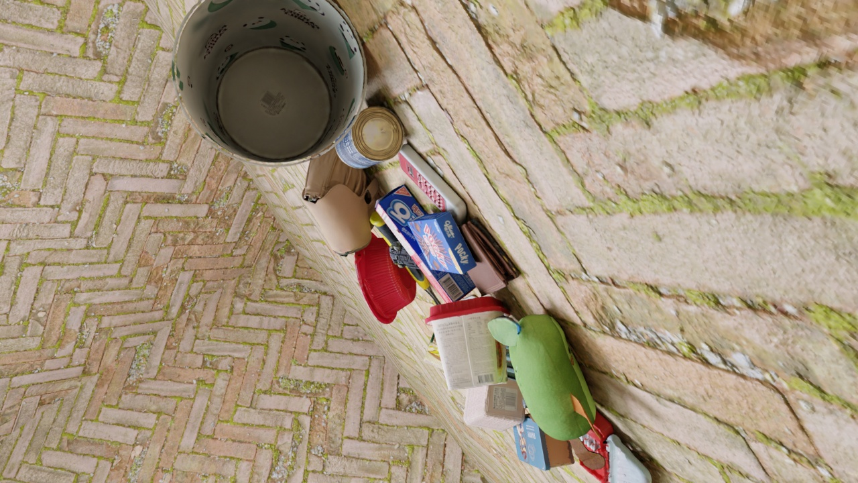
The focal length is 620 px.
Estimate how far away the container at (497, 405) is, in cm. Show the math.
Edge pixels: (464, 408), (524, 408)
True size ≈ 11.0 cm
Size in the image = 524 − 464 = 60 px
Depth = focal length × true size / size in the image = 620 × 11.0 / 60 = 113.7 cm
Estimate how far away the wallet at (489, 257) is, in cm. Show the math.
Edge pixels: (461, 225), (506, 286)
True size ≈ 10.6 cm
Size in the image = √((506 − 461)² + (286 − 225)²) = 76 px
Depth = focal length × true size / size in the image = 620 × 10.6 / 76 = 86.5 cm
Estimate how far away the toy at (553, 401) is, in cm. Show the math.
Edge pixels: (520, 318), (593, 470)
True size ≈ 22.9 cm
Size in the image = √((593 − 520)² + (470 − 318)²) = 169 px
Depth = focal length × true size / size in the image = 620 × 22.9 / 169 = 84.0 cm
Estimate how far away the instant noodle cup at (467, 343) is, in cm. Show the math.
Edge pixels: (467, 299), (467, 389)
True size ≈ 13.4 cm
Size in the image = 389 − 299 = 90 px
Depth = focal length × true size / size in the image = 620 × 13.4 / 90 = 92.3 cm
